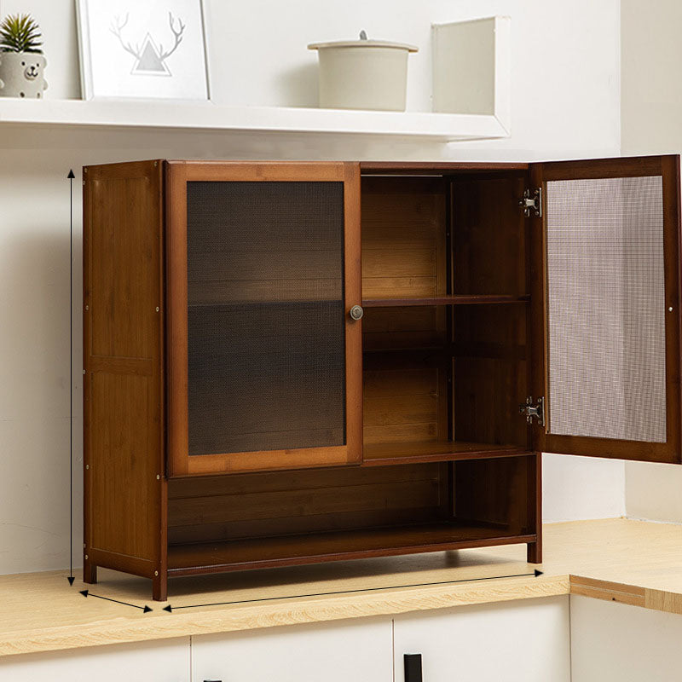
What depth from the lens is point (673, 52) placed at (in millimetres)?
5650

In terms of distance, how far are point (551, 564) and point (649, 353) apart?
599 millimetres

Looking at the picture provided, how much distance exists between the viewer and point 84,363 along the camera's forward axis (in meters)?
4.55

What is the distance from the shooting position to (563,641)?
4617mm

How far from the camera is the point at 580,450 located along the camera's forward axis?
464 cm

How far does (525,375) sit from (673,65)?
1304mm

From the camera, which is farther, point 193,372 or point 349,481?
point 349,481

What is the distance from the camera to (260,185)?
13.9ft

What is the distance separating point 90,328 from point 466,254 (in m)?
1.14

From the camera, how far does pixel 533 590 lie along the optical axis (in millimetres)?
4476

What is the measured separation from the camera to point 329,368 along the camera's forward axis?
437cm

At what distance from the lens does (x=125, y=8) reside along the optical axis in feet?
15.5

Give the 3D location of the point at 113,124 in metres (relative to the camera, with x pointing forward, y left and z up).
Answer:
(4.41, 0.50, 0.48)

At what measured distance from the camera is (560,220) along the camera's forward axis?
4647mm

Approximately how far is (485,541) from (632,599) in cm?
48

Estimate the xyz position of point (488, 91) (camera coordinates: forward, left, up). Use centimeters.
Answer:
(505, -37, 63)

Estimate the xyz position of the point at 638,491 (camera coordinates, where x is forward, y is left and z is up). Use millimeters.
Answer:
(5913, -881, -446)

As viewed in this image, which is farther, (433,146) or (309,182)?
(433,146)

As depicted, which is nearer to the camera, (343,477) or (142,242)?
(142,242)

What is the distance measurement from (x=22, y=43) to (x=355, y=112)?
0.80 meters

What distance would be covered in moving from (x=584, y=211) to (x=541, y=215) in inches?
4.9
